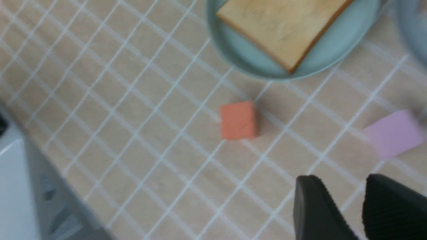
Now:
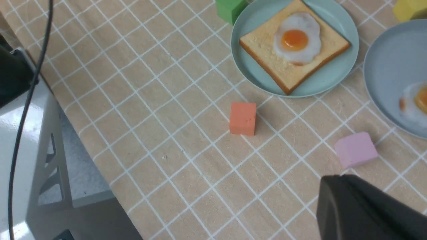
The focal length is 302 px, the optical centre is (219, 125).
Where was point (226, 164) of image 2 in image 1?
[230, 181]
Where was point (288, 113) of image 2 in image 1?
[296, 99]
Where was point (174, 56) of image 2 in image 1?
[146, 55]
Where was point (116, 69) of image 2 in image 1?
[85, 89]
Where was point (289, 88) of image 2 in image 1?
[291, 65]
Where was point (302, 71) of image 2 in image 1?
[305, 38]
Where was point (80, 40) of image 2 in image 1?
[41, 64]
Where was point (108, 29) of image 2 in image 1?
[67, 41]
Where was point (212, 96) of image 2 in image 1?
[199, 97]
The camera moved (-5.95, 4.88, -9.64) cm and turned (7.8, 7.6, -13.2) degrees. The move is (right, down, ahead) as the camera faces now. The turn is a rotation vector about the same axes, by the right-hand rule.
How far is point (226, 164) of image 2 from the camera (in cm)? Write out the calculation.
In image 1: (230, 181)
Lens distortion: small
With the camera's turn undone = (230, 181) rotated by (-7.8, -7.6, 13.2) degrees = (171, 222)
Disparity in y = 222 − 164 = 58 px
Pixels from centre = 222 − 125 = 97 px
Depth = (focal length × move down − pixels from centre × move ahead) / disparity = (302 × 4.88 − 97 × (-9.64)) / 58 = (1473.76 − (-935.08)) / 58 = 2408.84 / 58 = 41.5 cm
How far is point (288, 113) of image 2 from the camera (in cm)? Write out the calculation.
In image 1: (296, 99)
Lens distortion: small
With the camera's turn undone = (296, 99) rotated by (-7.8, -7.6, 13.2) degrees = (254, 153)
Disparity in y = 153 − 113 = 40 px
Pixels from centre = 153 − 125 = 28 px
Depth = (focal length × move down − pixels from centre × move ahead) / disparity = (302 × 4.88 − 28 × (-9.64)) / 40 = (1473.76 − (-269.92)) / 40 = 1743.68 / 40 = 43.6 cm
